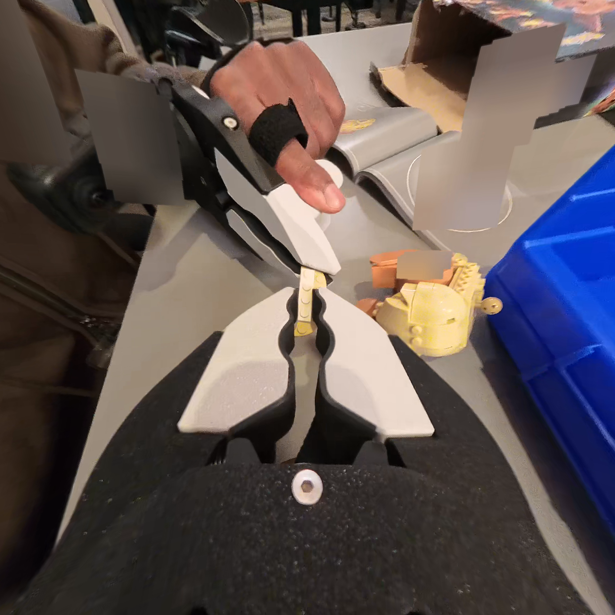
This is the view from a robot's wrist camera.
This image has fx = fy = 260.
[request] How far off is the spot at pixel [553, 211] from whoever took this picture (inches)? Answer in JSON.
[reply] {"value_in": 5.0}
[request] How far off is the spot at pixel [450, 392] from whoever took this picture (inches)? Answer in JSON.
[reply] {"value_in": 2.9}
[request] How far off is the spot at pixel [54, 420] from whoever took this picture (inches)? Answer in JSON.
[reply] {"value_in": 7.3}
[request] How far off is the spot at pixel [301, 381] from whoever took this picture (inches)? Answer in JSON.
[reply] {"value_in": 7.5}
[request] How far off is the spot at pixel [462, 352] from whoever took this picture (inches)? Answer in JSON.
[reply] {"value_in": 7.6}
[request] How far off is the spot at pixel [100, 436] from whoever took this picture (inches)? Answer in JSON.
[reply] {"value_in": 7.1}
